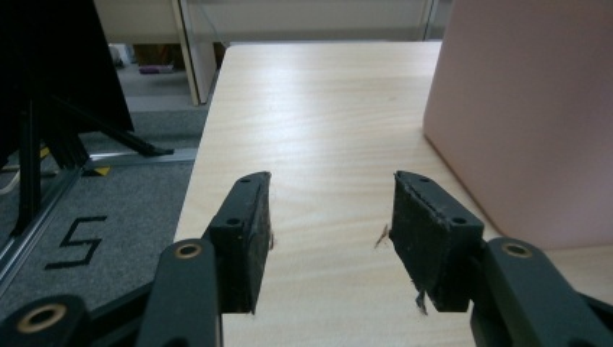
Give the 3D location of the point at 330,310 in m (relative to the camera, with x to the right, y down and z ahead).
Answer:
(0.011, 0.064, 0.147)

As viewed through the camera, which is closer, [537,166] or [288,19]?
[537,166]

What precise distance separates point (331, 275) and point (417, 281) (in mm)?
80

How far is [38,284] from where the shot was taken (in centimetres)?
85.0

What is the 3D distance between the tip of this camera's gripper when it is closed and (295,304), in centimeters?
6.7

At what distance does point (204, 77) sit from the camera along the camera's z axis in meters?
1.732

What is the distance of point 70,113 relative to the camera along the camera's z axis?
1130 mm

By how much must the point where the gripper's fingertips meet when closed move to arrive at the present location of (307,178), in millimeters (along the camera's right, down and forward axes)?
(-9, -4, 111)

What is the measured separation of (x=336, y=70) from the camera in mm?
399

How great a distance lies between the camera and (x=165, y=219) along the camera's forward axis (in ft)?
3.410

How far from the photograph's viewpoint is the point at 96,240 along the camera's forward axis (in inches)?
38.00

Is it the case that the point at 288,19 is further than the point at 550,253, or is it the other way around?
the point at 288,19

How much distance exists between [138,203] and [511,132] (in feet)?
3.842

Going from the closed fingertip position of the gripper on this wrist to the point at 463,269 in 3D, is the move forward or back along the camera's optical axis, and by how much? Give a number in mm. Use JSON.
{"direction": "back", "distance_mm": 40}

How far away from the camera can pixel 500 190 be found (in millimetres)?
183

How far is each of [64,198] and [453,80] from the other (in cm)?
132.2

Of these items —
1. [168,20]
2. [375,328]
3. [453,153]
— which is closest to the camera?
[375,328]

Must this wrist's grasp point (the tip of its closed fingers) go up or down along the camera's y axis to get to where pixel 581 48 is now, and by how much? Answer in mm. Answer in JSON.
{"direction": "up", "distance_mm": 59}

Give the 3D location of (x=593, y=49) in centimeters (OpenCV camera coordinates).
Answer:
(11.5, -5.0, 12.5)

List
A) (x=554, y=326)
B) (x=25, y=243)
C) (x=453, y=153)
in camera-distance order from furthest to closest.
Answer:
(x=25, y=243), (x=453, y=153), (x=554, y=326)

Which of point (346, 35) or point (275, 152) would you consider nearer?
point (275, 152)

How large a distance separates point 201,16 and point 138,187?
0.841 meters

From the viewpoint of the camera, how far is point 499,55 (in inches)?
6.92

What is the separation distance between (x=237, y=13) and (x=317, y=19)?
0.373m

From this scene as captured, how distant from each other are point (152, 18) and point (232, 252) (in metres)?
1.698

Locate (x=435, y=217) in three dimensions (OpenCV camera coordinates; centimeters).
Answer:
(3.2, 1.1, 7.7)

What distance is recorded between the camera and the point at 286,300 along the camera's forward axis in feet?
0.493
